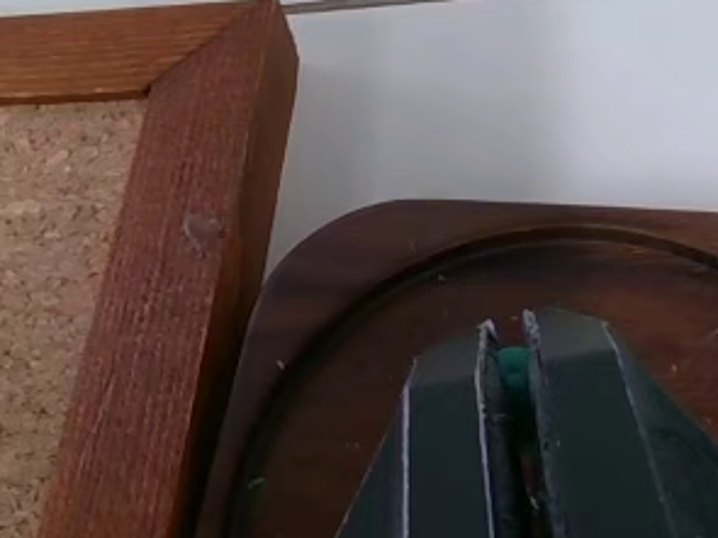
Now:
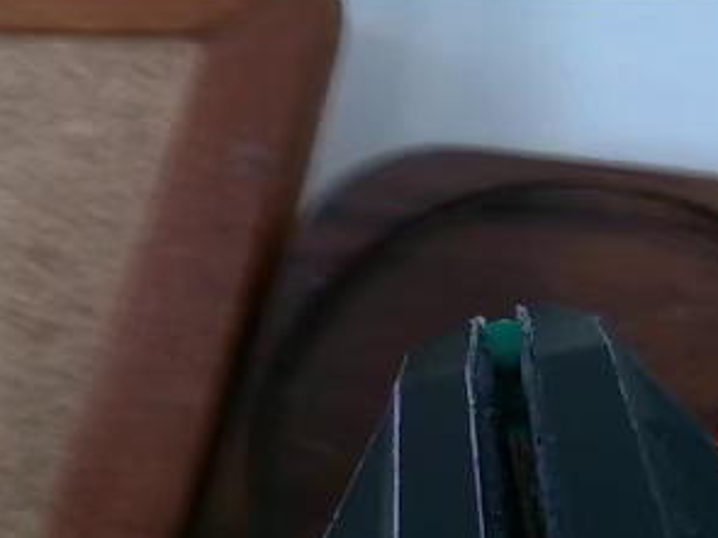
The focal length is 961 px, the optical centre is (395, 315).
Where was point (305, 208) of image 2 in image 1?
[264, 283]
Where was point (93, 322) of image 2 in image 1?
[47, 425]
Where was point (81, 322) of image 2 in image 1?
[35, 426]
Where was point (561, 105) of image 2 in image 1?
[536, 137]
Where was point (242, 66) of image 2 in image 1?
[188, 129]
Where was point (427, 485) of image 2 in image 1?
on the gripper
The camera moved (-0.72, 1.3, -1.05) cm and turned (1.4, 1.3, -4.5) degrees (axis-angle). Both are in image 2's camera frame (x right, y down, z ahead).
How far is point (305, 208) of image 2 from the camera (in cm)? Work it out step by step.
Match in image 1: (264, 283)
Lens distortion: small
With the camera's turn undone = (264, 283) rotated by (-1.4, -1.3, 4.5) degrees = (244, 295)
Disparity in y = 295 − 208 = 87 px
Pixels from centre = 295 − 315 = -20 px
Depth = (focal length × move down − pixels from centre × move ahead) ÷ disparity = (961 × 1.3 − (-20) × (-1.05)) ÷ 87 = (1249.3 − 21) ÷ 87 = 1228.3 ÷ 87 = 14.1 cm
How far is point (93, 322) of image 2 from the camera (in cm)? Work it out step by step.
Match in image 1: (47, 425)
Lens distortion: small
With the camera's turn undone = (47, 425) rotated by (-1.4, -1.3, 4.5) degrees = (13, 421)
Disparity in y = 421 − 322 = 99 px
Pixels from centre = 421 − 315 = 106 px
Depth = (focal length × move down − pixels from centre × move ahead) ÷ disparity = (961 × 1.3 − 106 × (-1.05)) ÷ 99 = (1249.3 − (-111.3)) ÷ 99 = 1360.6 ÷ 99 = 13.7 cm
